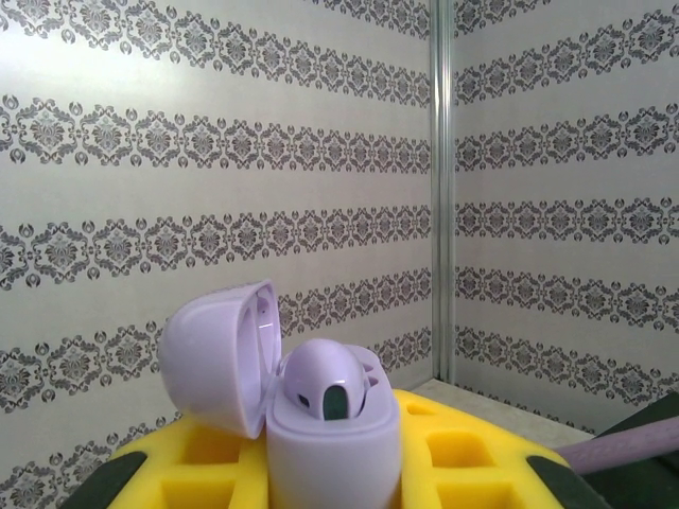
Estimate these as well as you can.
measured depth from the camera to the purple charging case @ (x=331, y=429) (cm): 5.5
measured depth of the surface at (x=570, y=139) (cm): 70.0
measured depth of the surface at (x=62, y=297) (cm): 47.7
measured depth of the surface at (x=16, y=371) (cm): 45.4
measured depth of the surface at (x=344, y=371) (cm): 6.2
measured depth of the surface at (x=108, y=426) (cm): 51.8
